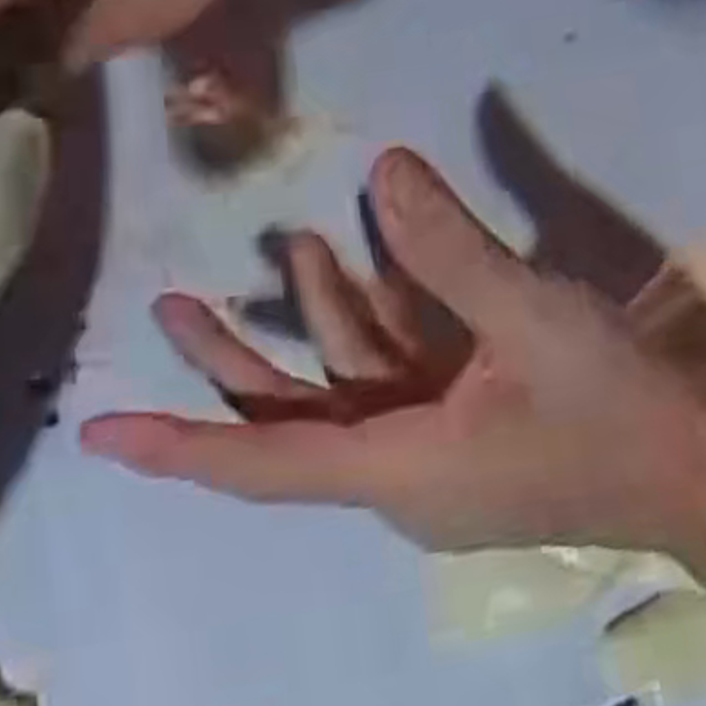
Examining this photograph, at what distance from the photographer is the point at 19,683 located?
43.3cm

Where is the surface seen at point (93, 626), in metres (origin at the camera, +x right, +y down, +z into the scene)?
(-0.082, 0.086, 0.442)

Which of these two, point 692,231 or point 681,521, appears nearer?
point 681,521

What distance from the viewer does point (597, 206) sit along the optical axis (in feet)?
1.546

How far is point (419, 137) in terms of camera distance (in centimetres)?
48.4

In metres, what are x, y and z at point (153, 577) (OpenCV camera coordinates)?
(-0.064, 0.072, 0.449)

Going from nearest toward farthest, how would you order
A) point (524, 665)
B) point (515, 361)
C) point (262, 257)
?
1. point (515, 361)
2. point (524, 665)
3. point (262, 257)

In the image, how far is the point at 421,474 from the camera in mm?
324

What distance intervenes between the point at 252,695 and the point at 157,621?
0.039 m

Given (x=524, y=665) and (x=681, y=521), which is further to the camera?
(x=524, y=665)

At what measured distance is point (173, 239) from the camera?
0.472 meters

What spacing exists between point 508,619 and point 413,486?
0.428ft

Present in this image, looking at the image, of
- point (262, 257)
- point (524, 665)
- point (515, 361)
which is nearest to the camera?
point (515, 361)

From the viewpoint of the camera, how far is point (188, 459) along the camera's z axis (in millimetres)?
327

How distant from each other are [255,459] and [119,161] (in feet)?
0.582

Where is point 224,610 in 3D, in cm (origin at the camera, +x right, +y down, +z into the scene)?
(-4.1, 8.2, 44.6)

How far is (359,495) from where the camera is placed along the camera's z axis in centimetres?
32.6

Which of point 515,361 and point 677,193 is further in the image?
point 677,193

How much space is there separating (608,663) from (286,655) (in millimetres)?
103

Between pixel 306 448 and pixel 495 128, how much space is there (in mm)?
197

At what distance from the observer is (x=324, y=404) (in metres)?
0.353

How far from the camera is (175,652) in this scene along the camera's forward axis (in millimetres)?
443

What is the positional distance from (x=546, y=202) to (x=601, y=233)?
0.023 metres
